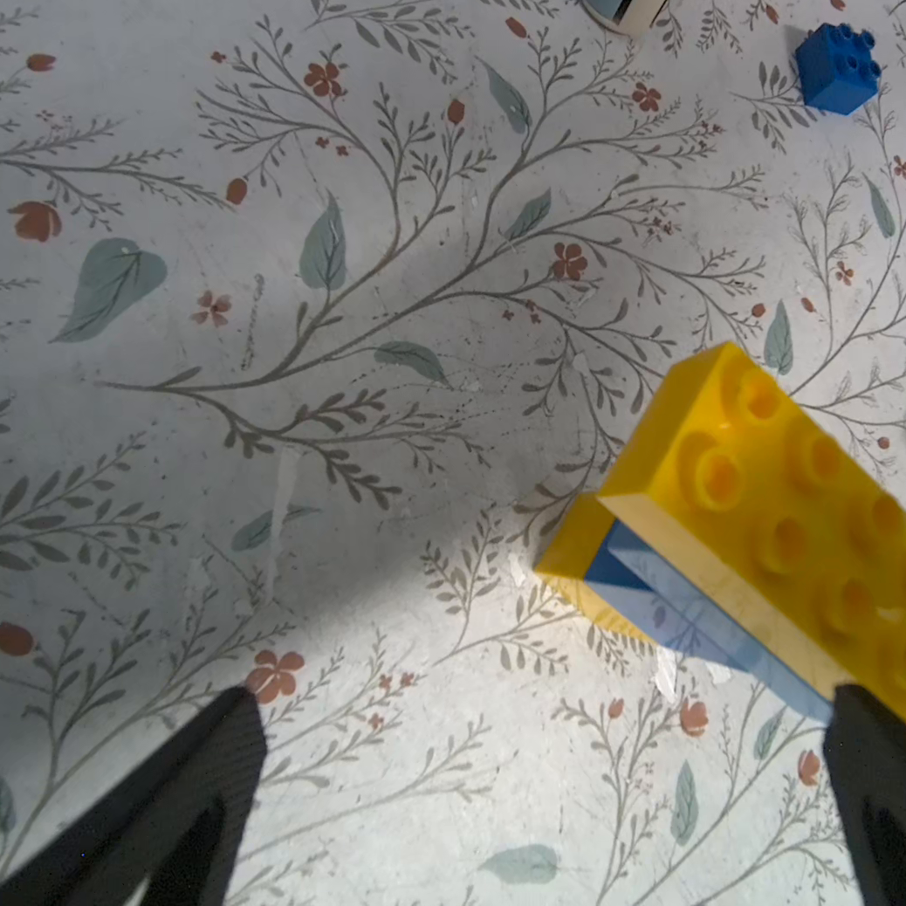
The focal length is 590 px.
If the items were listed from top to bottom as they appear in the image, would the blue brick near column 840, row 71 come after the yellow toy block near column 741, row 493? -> no
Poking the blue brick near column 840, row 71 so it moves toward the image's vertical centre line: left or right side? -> right
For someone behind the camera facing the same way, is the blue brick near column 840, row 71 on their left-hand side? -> no
